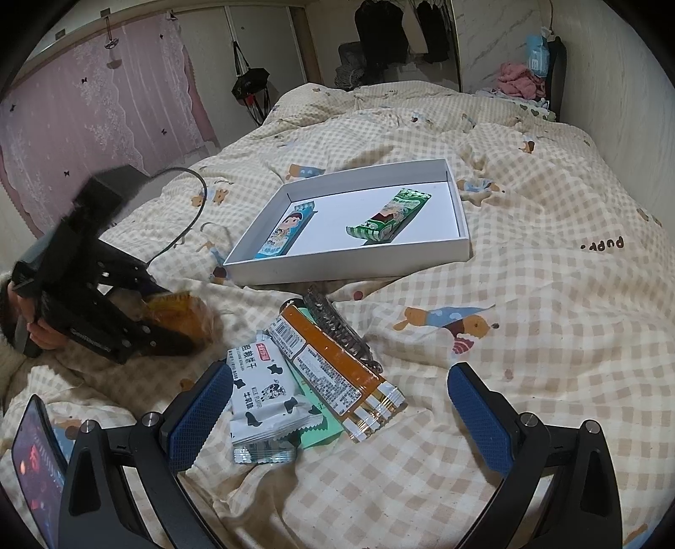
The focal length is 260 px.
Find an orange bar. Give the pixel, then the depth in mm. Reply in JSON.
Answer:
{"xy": [333, 363], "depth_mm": 165}

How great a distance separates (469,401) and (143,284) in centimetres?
26.8

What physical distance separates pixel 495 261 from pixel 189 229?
36.8 cm

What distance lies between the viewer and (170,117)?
1.102m

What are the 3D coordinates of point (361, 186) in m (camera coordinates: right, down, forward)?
(0.033, -0.158, 0.377)

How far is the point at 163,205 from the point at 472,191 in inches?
22.82

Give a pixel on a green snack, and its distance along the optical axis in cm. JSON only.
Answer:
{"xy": [390, 218], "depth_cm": 27.0}

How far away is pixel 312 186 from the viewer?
0.396 m

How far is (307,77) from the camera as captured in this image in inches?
79.82

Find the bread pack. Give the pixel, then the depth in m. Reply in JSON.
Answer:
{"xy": [186, 311], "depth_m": 0.198}

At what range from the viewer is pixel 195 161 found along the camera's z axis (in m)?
1.402

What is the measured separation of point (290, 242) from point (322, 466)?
0.284m

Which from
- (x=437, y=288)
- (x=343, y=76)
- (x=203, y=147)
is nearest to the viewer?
(x=437, y=288)

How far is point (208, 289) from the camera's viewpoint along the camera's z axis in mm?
267

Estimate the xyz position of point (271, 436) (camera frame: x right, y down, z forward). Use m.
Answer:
(-0.041, 0.087, 0.133)

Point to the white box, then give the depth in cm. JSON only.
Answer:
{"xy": [350, 264], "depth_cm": 24.0}

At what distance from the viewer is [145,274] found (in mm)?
203

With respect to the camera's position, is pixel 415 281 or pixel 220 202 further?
pixel 220 202

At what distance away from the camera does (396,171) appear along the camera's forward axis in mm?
345

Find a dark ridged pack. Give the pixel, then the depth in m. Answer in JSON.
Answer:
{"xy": [333, 325], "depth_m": 0.195}

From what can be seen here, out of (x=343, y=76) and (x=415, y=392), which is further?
(x=343, y=76)

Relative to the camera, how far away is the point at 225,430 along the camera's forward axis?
15.3 centimetres

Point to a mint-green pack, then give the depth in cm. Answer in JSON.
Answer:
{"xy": [323, 433], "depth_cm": 14.2}
